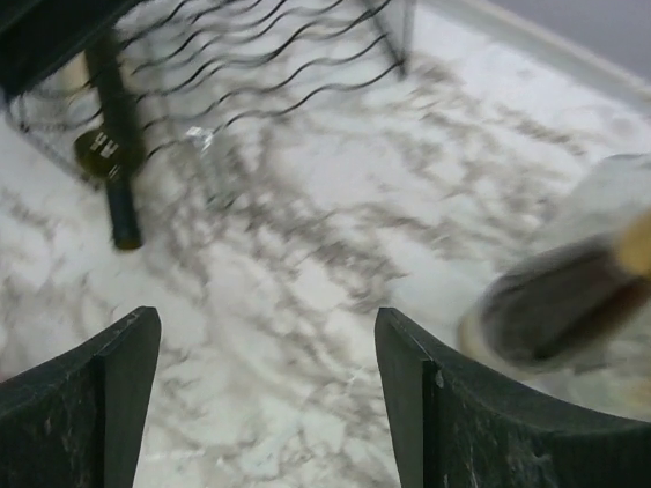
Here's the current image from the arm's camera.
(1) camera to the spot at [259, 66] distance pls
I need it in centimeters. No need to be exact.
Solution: 59 centimeters
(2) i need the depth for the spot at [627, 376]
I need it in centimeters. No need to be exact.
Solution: 36 centimeters
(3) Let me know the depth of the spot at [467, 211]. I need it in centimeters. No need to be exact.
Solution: 51 centimeters
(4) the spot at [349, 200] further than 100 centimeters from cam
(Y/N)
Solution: N
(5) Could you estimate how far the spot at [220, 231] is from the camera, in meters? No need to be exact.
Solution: 0.52 meters
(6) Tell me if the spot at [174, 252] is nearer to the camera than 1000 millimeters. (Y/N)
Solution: Y
